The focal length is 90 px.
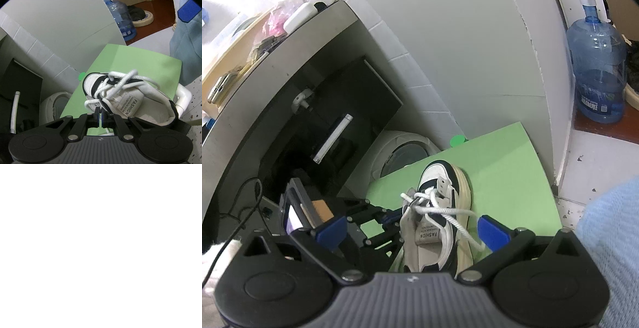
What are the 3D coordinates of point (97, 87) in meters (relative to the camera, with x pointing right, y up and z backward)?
(-0.009, 0.002, -0.201)

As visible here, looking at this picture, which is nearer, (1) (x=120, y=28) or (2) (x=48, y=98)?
(2) (x=48, y=98)

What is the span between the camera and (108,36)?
0.35m

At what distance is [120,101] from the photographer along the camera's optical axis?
0.536 ft

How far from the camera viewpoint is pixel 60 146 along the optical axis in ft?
0.15

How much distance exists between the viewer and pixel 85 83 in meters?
0.24

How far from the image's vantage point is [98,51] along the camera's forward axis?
15.99 inches

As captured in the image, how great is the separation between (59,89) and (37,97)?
20.9 cm

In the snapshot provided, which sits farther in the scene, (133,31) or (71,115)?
(133,31)

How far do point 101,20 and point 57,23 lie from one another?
0.16m

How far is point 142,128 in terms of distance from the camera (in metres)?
0.07

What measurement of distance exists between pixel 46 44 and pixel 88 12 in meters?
0.20

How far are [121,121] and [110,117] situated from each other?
0.02m

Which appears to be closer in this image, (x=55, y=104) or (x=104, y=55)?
(x=104, y=55)

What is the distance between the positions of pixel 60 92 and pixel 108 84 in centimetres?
40.8

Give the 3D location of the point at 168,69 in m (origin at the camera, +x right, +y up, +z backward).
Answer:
(0.190, 0.053, -0.213)

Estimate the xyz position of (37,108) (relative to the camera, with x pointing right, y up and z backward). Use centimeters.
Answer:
(-25.6, -8.4, -31.1)

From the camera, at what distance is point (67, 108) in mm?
338

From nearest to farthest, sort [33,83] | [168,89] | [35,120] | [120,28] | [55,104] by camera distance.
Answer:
1. [168,89]
2. [35,120]
3. [33,83]
4. [55,104]
5. [120,28]

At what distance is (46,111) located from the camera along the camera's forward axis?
37.8cm

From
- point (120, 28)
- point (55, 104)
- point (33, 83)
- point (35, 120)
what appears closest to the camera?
point (35, 120)

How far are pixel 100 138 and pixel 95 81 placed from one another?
0.536 ft

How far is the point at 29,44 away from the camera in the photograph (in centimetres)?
26.6
